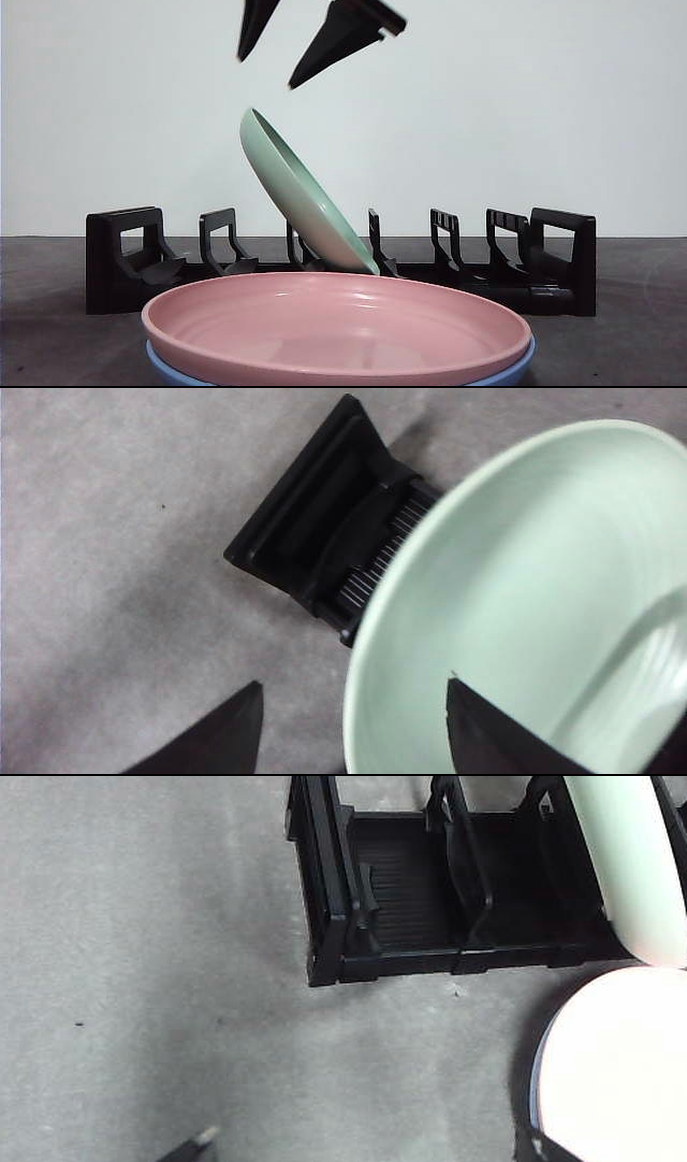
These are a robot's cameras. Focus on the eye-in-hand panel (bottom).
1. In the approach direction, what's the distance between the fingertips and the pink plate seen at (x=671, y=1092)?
That'd be 24.1 cm.
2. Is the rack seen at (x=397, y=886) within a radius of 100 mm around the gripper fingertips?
No
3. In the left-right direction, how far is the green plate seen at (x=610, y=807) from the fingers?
That's 11.0 cm to the right.
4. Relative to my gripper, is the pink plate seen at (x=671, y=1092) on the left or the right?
Right.
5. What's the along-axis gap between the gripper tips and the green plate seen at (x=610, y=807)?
Still 19.2 cm.
